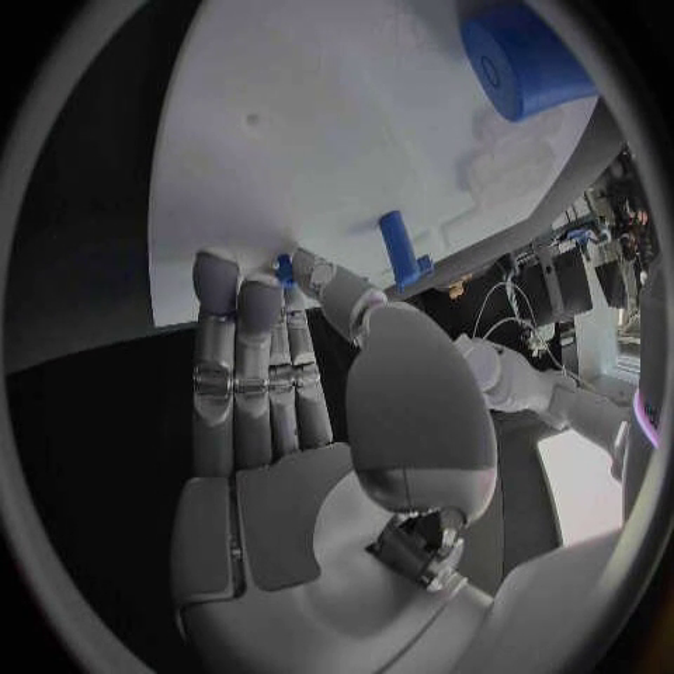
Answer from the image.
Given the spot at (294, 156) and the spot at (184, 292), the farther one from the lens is the spot at (184, 292).
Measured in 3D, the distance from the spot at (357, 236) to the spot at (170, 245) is 13.0 cm.
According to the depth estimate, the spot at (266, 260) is 12.4 cm from the camera.
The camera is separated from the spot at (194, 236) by 7.2 cm.
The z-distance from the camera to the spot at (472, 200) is 12.6 cm.
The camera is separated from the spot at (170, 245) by 6.7 cm.
